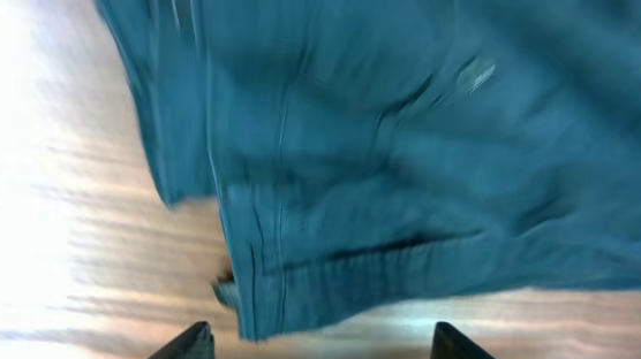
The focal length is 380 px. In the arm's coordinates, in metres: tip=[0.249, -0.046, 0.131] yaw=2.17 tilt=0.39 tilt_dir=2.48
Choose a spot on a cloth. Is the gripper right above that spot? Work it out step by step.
Cloth: at (434, 144)
Where the gripper would land: (233, 187)
Offset right in the image ≈ 0.143 m
Offset up in the image ≈ 0.019 m
Image right, in the arm's axes = (cos(yaw), sin(yaw)) = (cos(2.17), sin(2.17)) = (-0.564, 0.826)
Image up, in the arm's axes = (-sin(yaw), cos(yaw)) = (-0.826, -0.564)
Move = offset right * image right + offset up * image up = 0.143 * (-0.564, 0.826) + 0.019 * (-0.826, -0.564) = (-0.096, 0.107) m
New position = tip + move = (0.249, -0.046) + (-0.096, 0.107) = (0.153, 0.061) m
Length of the move = sqrt((-0.096)^2 + 0.107^2) = 0.144 m
Lined up (within 0.02 m)? 0.144 >= 0.02, so no
